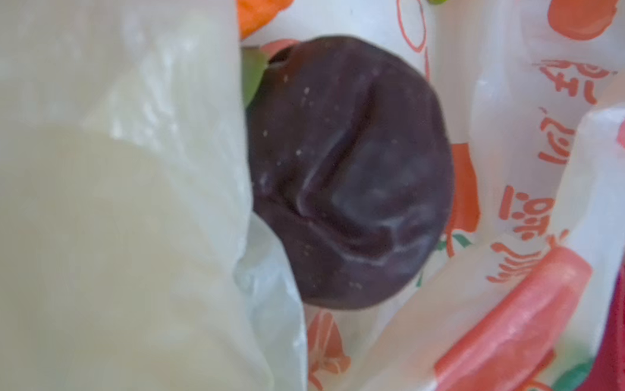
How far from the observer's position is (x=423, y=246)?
0.328 ft

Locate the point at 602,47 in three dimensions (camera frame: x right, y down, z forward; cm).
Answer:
(12.0, -5.9, 19.7)

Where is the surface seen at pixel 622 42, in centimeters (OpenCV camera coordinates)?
(12.5, -6.0, 19.4)

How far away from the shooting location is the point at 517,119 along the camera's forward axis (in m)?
0.190

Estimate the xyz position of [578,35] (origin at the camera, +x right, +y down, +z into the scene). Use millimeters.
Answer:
(114, -67, 203)

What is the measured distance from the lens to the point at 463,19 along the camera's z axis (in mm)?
203

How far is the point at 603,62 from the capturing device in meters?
0.194

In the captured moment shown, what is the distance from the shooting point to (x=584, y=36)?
201mm

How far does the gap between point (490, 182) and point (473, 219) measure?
17mm

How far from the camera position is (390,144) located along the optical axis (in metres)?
0.092

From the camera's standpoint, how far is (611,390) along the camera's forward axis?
184 mm

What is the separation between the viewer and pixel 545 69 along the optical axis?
199 mm

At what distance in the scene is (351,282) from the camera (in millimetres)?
94
